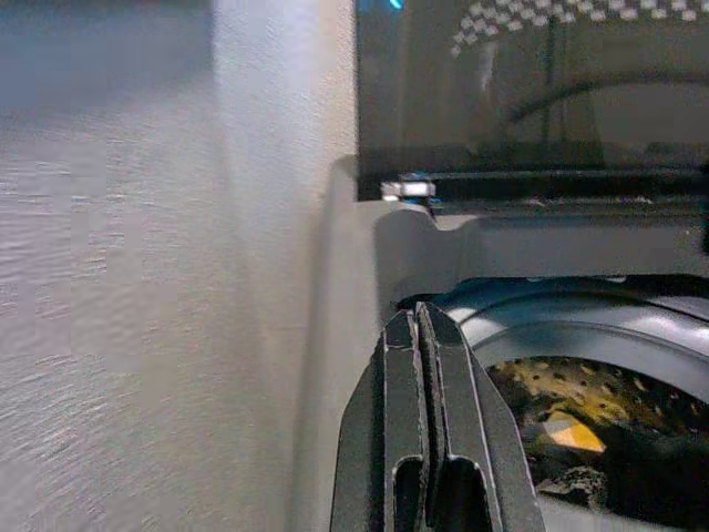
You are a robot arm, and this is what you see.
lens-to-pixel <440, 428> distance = 7.2 cm.
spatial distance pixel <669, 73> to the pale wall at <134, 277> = 43.4 cm.
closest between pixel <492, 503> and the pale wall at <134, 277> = Pixel <492, 503>.
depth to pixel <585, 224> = 39.7 cm.
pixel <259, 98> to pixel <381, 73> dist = 21.3 cm.
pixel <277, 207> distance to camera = 59.0 cm.
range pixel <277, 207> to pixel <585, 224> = 36.3 cm.
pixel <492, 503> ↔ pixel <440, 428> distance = 1.3 cm.
